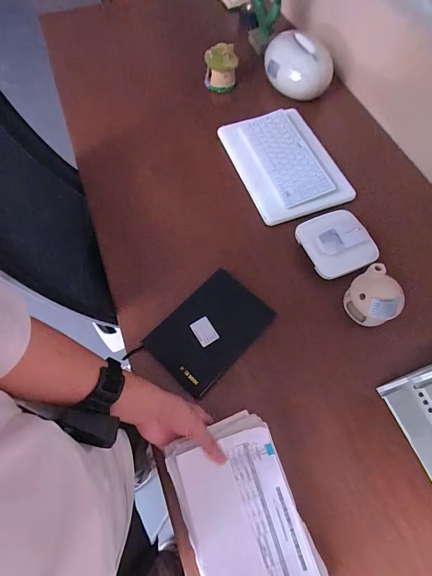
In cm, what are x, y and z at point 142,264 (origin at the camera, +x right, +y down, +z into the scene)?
(-23.2, -7.6, 100.5)

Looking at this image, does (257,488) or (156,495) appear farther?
(156,495)

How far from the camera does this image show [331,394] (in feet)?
1.859

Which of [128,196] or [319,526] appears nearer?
[319,526]

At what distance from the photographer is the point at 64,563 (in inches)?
10.01

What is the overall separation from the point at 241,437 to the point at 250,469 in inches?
1.75

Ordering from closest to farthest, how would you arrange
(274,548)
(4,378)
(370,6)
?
(4,378), (274,548), (370,6)

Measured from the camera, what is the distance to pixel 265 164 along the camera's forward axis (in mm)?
735

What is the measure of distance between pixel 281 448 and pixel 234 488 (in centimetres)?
14.0

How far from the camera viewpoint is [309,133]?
0.772 meters

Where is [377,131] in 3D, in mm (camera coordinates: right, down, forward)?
(542, -524, 1042)

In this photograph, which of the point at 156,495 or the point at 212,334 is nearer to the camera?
the point at 212,334

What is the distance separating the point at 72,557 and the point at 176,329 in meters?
0.417

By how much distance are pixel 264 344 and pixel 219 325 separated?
9.9 centimetres

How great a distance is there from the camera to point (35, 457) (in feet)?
0.938

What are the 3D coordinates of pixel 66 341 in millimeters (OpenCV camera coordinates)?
(-182, 66, 389)

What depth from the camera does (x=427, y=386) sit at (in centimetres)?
44.6

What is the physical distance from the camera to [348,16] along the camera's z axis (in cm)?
90.3

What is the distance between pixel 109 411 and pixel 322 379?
0.377 meters

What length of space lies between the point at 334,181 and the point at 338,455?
556 millimetres

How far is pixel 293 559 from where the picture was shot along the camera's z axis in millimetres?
422

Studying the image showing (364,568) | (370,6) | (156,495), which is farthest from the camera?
(156,495)

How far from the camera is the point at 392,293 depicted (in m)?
0.543
